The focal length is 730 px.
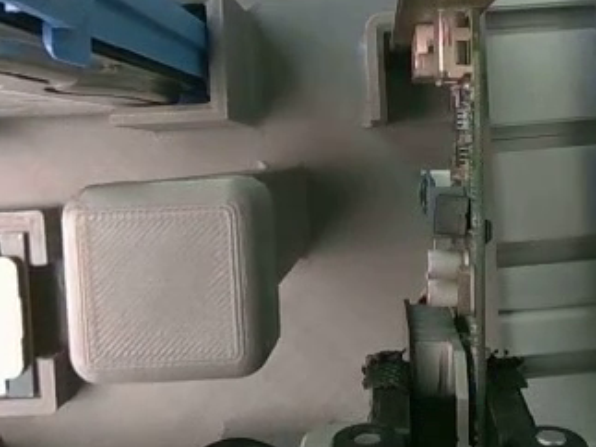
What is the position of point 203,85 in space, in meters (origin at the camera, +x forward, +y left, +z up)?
(0.212, 0.026, 0.040)

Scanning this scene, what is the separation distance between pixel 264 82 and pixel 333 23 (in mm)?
30

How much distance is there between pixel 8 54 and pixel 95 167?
0.438ft

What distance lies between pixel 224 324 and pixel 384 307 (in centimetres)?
14.6

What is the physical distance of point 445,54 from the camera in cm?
14.1

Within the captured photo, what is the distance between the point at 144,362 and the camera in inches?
4.32

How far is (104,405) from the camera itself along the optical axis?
0.856 feet

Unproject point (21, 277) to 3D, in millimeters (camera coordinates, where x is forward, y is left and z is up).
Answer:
(247, 87, -17)

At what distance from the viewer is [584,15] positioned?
9.17 inches

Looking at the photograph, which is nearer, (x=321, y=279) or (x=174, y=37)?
(x=174, y=37)

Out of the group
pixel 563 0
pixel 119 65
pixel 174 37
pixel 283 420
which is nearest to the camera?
pixel 119 65

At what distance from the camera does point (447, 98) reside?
0.235m

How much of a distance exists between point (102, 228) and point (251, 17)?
0.154 meters

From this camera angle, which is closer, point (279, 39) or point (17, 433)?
point (279, 39)

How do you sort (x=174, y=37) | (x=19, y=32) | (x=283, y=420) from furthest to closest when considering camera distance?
1. (x=283, y=420)
2. (x=174, y=37)
3. (x=19, y=32)

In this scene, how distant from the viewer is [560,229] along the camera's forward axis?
0.242 m

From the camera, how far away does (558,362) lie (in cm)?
24.7

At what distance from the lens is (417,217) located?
0.243 m

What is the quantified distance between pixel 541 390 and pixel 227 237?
0.590 feet

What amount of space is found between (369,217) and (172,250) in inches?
5.66

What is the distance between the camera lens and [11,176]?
0.843 ft

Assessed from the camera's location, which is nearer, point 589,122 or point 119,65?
point 119,65

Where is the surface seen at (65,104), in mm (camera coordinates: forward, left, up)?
(214, 65, 34)
